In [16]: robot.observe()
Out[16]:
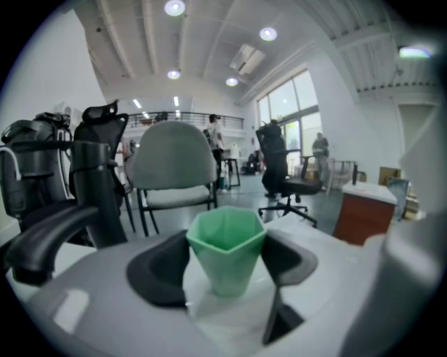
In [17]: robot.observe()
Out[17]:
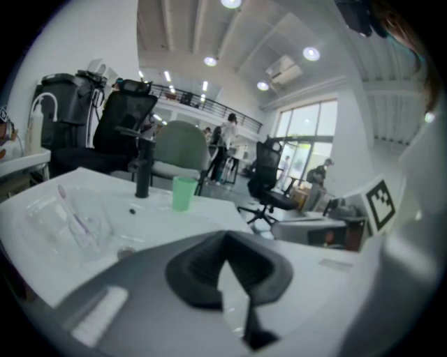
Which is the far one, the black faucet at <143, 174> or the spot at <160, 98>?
It's the spot at <160, 98>.
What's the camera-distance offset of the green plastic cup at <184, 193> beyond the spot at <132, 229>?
0.3 feet more distance.
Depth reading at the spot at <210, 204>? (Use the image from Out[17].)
It's 1.3 feet away.
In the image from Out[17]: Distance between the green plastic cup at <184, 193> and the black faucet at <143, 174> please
0.5 feet or so.
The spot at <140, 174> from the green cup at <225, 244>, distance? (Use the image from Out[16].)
Approximately 1.5 feet.
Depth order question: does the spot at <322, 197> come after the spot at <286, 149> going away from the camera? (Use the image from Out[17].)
No.
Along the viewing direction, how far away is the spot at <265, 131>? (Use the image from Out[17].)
I'd say 19.2 feet.
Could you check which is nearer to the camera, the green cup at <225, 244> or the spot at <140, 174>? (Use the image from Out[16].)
The nearer one is the green cup at <225, 244>.
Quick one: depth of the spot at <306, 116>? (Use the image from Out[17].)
Looks like 11.7 feet.
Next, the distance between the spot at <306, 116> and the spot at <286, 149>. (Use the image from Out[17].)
The distance is about 5.9 feet.
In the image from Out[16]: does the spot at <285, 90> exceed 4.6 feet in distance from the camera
Yes.
